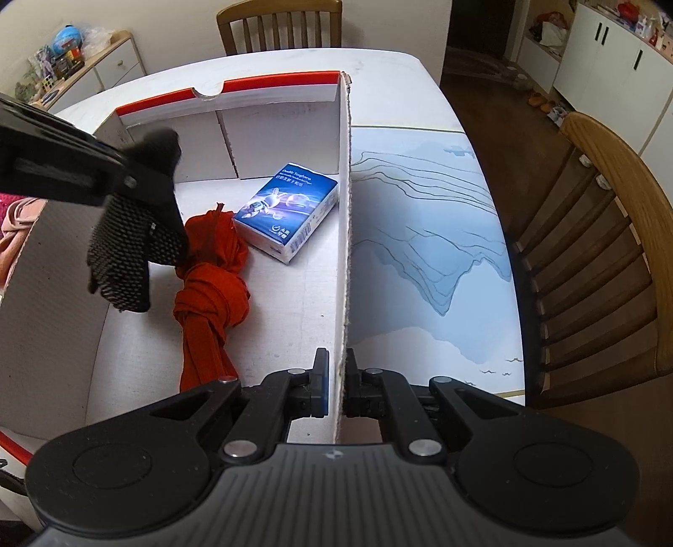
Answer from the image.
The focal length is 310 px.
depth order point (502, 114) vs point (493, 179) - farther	point (502, 114)
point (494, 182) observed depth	121.1 cm
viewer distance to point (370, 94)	33.8 cm
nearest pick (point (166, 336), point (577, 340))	point (166, 336)
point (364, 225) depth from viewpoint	23.6 cm
